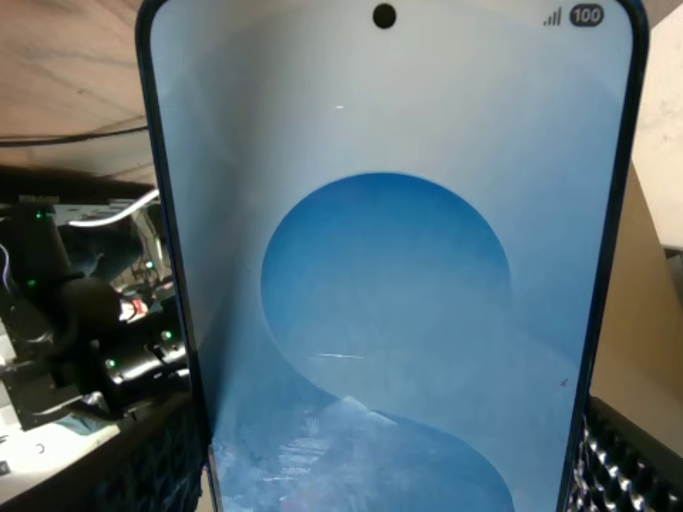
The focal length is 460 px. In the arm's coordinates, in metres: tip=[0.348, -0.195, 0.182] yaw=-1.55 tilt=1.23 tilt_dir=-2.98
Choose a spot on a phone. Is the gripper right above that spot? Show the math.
Phone: at (394, 135)
Spot straight below the gripper: (388, 420)
Error right in the picture: about 0.020 m
Error up in the picture: about 0.018 m
Picture right, in the arm's axes = (cos(yaw), sin(yaw)) = (cos(-1.55), sin(-1.55)) = (0.021, -1.000)
Picture up, in the arm's axes = (-sin(yaw), cos(yaw)) = (1.000, 0.021)
Move = error right * picture right + error up * picture up = 0.020 * (0.021, -1.000) + 0.018 * (1.000, 0.021) = (0.018, -0.020) m
Goal = tip + move = (0.348, -0.195) + (0.018, -0.020) = (0.366, -0.215) m
Distance to move = sqrt(0.018^2 + (-0.020)^2) = 0.027 m
Lined up (within 0.02 m)? 0.027 >= 0.02, so no
